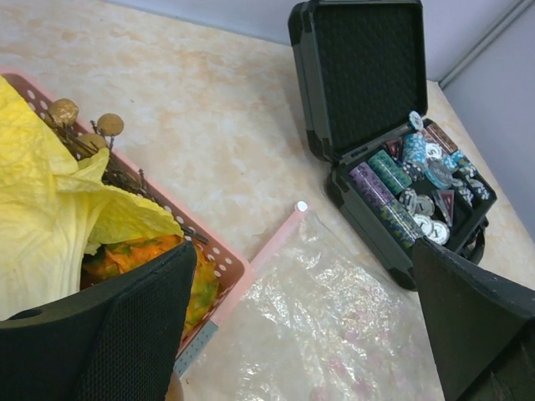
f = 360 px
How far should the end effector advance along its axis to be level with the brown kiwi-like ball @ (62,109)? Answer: 6.8 inches
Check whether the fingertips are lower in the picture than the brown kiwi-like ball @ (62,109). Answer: yes
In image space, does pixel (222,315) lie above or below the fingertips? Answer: below
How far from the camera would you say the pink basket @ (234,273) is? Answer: 13.6 inches
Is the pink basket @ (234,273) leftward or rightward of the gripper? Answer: left
